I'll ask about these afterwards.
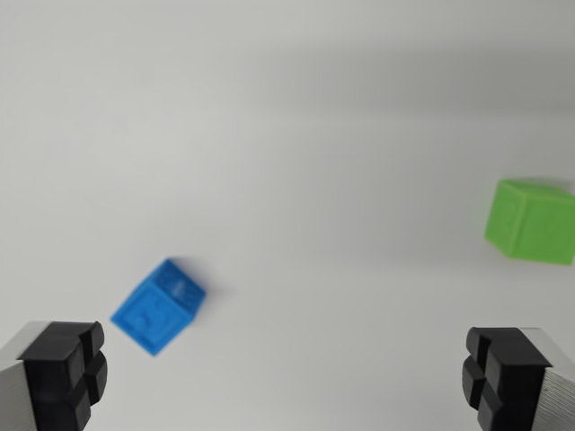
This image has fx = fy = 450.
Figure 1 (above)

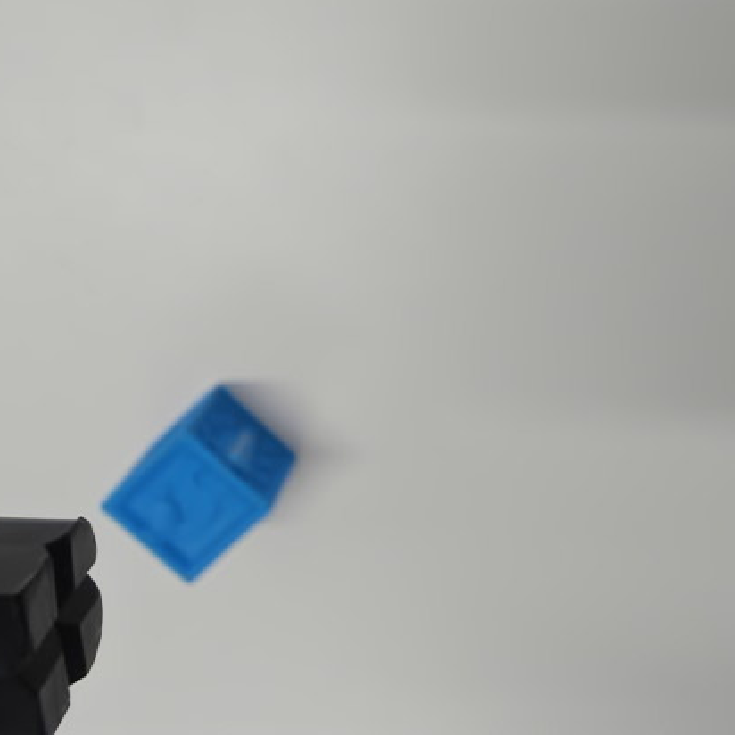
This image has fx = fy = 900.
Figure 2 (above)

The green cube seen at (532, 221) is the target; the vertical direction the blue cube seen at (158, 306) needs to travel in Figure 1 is up.
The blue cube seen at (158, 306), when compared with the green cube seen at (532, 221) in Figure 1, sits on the left.
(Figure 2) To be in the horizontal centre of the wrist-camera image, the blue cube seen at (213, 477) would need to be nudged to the right.
